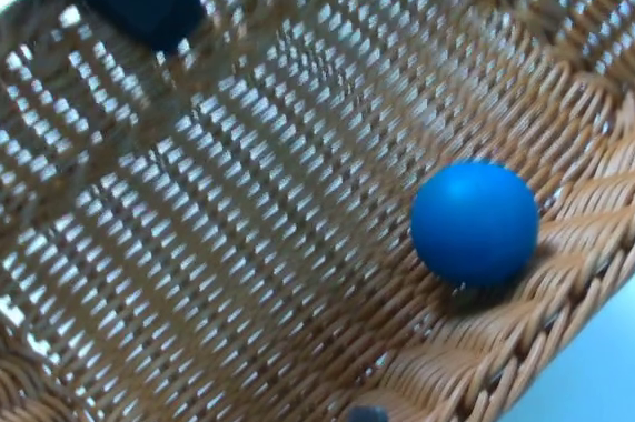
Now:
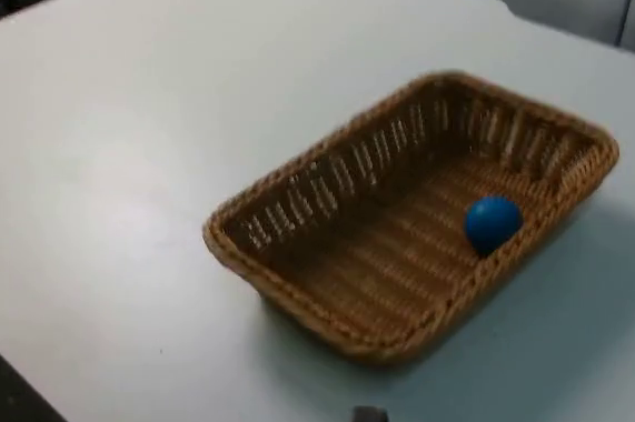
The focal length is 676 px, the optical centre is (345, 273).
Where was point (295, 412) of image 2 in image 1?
out of view
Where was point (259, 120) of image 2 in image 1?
out of view
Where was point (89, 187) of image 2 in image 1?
out of view
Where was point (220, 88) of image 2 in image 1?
out of view
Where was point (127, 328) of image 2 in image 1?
out of view
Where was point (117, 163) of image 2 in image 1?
out of view
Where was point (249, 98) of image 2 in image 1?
out of view
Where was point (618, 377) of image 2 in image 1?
out of view
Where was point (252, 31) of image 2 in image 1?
out of view
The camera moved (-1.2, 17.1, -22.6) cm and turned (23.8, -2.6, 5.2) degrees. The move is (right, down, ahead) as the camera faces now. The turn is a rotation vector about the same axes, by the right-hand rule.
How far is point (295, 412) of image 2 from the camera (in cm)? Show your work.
In image 1: out of view, so can't triangulate
Estimated depth ≈ 45.7 cm
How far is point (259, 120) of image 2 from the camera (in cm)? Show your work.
In image 1: out of view, so can't triangulate
Estimated depth ≈ 70.0 cm
